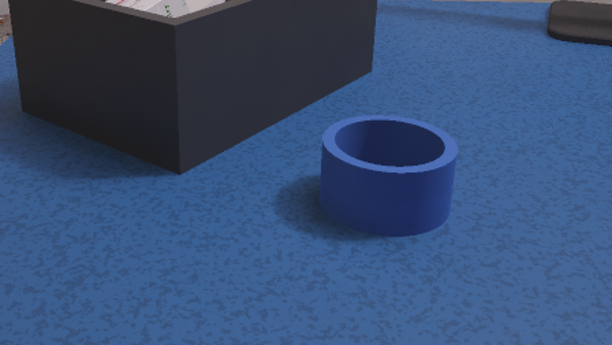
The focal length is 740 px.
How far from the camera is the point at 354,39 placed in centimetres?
73.9

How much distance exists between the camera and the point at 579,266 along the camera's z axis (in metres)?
0.487

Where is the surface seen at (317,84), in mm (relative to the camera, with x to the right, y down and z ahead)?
(10, -84, 704)

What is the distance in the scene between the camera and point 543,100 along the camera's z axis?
73.4 centimetres

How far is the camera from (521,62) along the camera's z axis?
0.834m

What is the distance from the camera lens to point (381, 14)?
3.253ft

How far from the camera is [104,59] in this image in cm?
57.0

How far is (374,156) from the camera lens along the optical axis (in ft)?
1.878

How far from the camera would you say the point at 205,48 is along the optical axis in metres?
0.548

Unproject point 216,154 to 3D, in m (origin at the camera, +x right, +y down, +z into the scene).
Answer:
(-0.074, -0.015, 0.600)

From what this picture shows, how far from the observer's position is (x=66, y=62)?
0.599 m
